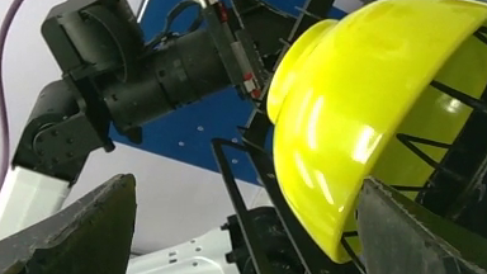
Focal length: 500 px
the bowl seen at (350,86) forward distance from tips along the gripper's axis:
4 centimeters
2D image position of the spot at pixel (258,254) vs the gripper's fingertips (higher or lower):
Lower
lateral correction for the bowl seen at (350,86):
Right
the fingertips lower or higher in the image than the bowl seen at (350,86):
Lower
